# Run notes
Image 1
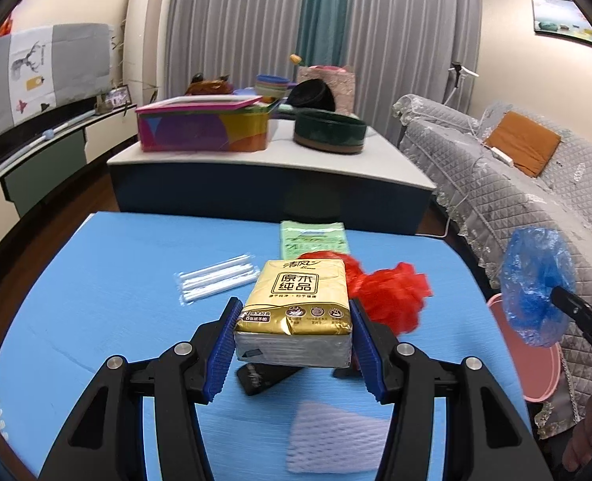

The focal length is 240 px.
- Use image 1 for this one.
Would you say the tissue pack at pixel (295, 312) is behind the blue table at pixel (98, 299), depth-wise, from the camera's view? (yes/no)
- No
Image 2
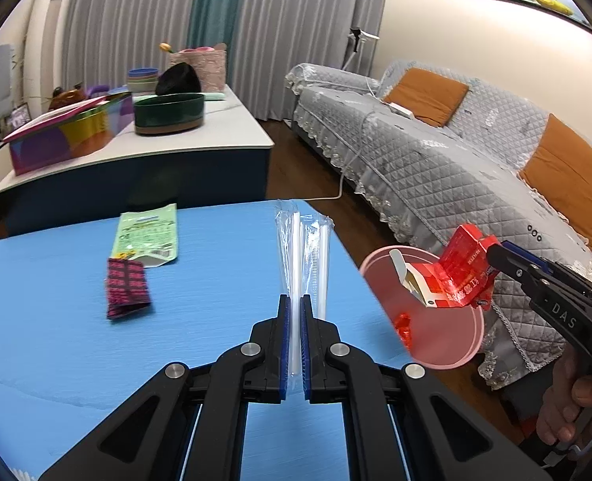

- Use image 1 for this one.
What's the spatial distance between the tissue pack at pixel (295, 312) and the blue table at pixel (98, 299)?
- 283 millimeters
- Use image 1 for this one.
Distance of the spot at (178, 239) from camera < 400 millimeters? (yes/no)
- Yes
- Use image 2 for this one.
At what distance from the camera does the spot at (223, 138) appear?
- 351 millimeters
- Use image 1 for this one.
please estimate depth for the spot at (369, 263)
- 337 millimeters
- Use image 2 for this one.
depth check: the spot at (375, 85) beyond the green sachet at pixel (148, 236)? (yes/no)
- Yes
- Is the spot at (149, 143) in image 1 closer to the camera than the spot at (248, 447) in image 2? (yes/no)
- No
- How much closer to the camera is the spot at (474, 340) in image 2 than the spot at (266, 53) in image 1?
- 1287 millimeters
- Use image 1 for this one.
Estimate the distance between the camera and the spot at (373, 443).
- 133 millimeters
